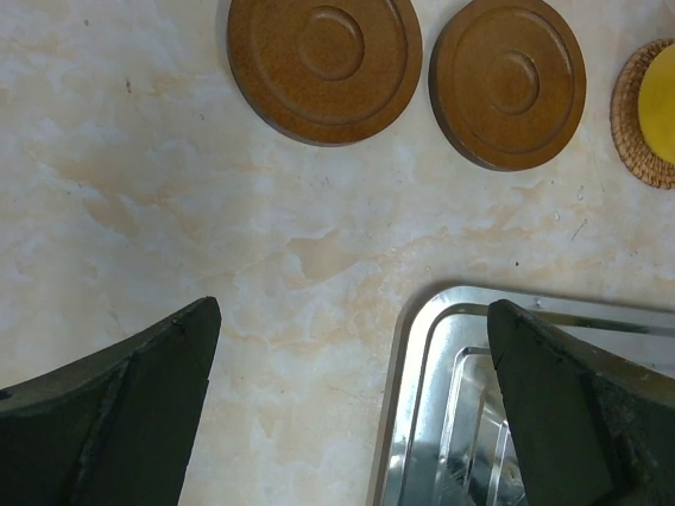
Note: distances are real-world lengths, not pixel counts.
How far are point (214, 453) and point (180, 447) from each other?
16.1cm

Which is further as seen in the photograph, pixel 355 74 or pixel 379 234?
pixel 379 234

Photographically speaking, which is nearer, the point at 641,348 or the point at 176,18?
the point at 176,18

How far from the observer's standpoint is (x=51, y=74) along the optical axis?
229 millimetres

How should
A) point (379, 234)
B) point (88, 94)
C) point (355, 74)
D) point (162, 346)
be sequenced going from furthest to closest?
point (379, 234) > point (355, 74) > point (88, 94) > point (162, 346)

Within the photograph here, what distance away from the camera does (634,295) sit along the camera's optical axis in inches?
13.24

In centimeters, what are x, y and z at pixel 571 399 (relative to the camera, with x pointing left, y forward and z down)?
(-4.7, 9.1, 2.9)

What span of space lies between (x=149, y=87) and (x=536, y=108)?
23.1 cm

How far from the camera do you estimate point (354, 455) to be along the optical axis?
0.942 ft

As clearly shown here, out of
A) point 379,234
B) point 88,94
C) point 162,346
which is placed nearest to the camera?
point 162,346

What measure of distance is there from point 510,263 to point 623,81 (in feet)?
0.50

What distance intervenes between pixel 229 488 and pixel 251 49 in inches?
9.63

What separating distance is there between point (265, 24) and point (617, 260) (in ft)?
0.94

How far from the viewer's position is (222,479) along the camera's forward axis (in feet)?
0.87

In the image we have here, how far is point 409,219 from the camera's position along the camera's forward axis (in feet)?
0.93

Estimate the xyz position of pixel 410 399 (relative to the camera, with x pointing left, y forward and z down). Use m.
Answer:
(-0.046, 0.287, 0.091)

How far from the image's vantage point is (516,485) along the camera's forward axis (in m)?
0.32

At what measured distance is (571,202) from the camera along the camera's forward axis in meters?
0.32

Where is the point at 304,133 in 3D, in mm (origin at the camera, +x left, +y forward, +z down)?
(18, 254, -65)

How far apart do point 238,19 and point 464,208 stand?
170mm

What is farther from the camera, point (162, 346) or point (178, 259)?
point (178, 259)

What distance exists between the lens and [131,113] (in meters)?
0.24

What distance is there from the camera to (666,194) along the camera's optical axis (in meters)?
0.34
